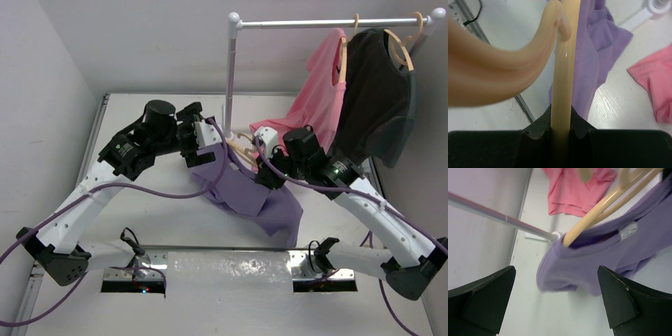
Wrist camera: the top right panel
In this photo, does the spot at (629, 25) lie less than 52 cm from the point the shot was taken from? yep
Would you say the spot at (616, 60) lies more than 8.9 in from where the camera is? yep
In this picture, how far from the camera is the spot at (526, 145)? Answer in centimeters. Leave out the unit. 4.2
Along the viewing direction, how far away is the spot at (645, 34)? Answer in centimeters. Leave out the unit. 36.8
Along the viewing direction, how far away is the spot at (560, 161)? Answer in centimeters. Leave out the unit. 8.8
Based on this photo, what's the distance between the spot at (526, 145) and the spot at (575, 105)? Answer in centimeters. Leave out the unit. 27.7
